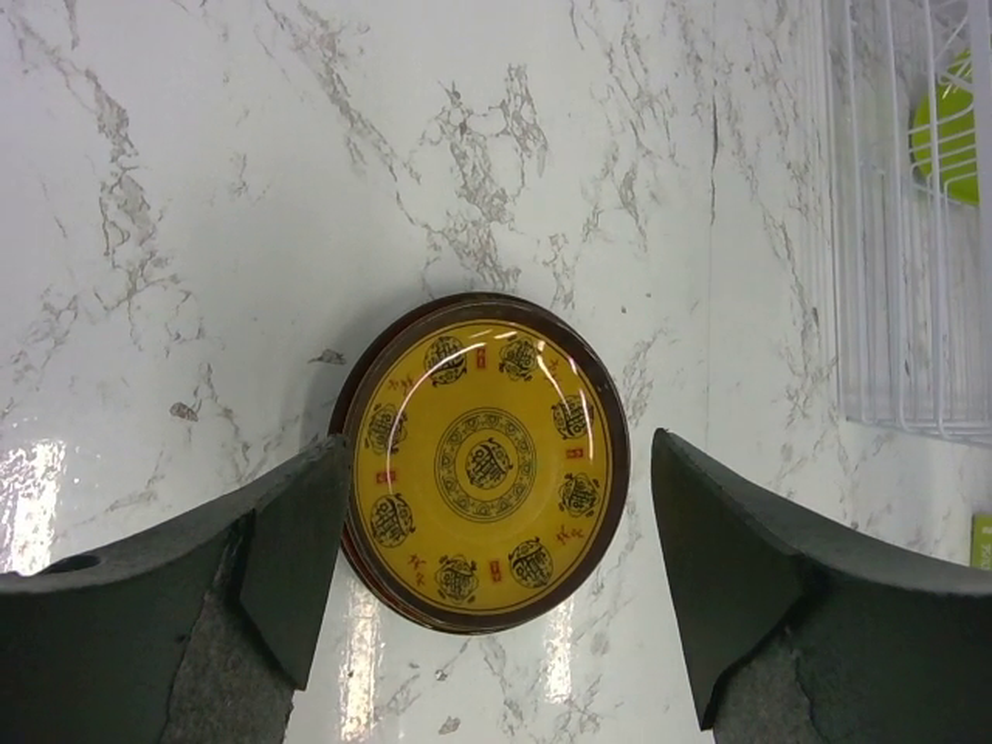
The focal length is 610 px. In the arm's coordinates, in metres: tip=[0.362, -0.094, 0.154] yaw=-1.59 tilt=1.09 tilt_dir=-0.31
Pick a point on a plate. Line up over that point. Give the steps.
Plate: at (481, 414)
Where the gripper would land: (349, 453)
Gap right in the picture: about 0.060 m
Gap up in the picture: about 0.018 m
Picture right, in the arm's axes = (cos(yaw), sin(yaw)) = (cos(-1.59), sin(-1.59)) = (-0.019, -1.000)
Picture up, in the arm's axes = (-sin(yaw), cos(yaw)) = (1.000, -0.019)
Move = gap right * picture right + gap up * picture up = 0.060 * (-0.019, -1.000) + 0.018 * (1.000, -0.019) = (0.017, -0.060) m
Goal = tip + move = (0.362, -0.094) + (0.017, -0.060) = (0.379, -0.154) m
Distance to move = sqrt(0.017^2 + (-0.060)^2) = 0.062 m
Lined up already (within 0.02 m)? 0.062 >= 0.02, so no
